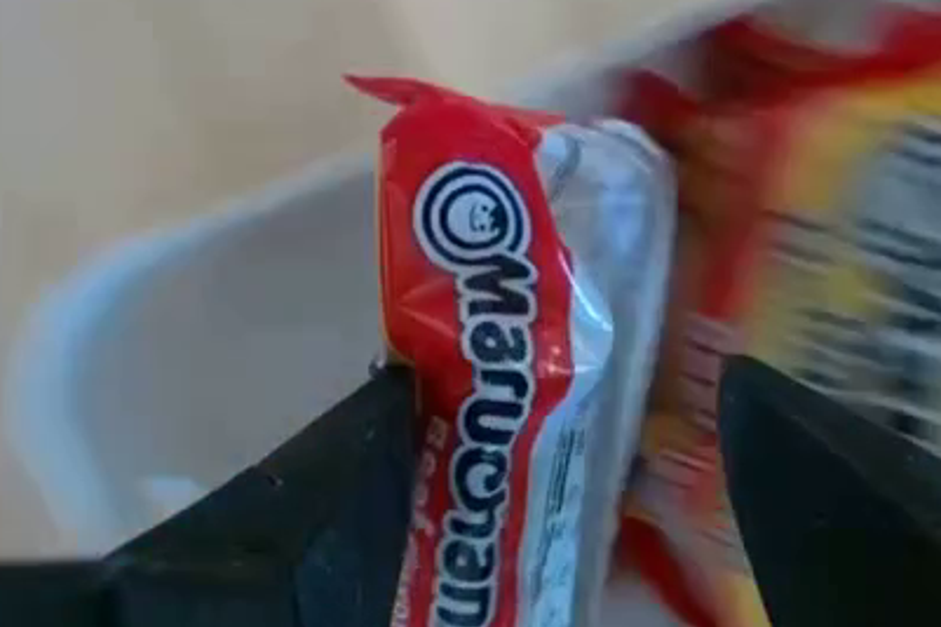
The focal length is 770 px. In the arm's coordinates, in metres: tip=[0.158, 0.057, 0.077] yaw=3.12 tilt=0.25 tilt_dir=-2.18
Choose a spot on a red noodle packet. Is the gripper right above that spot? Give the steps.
Red noodle packet: pixel (503, 437)
Going straight down, the gripper lands at: (563, 408)
Gap right in the picture ≈ -0.010 m
Gap up in the picture ≈ -0.002 m
Picture right, in the arm's axes = (cos(yaw), sin(yaw)) = (cos(3.12), sin(3.12)) = (-1.000, 0.022)
Picture up, in the arm's axes = (-sin(yaw), cos(yaw)) = (-0.022, -1.000)
Move = gap right * picture right + gap up * picture up = -0.010 * (-1.000, 0.022) + (-0.002) * (-0.022, -1.000) = (0.010, 0.002) m
New position = tip + move = (0.158, 0.057) + (0.010, 0.002) = (0.168, 0.059) m
Distance to move = sqrt(0.010^2 + 0.002^2) = 0.010 m
Lined up (within 0.02 m)? 0.010 < 0.02, so yes
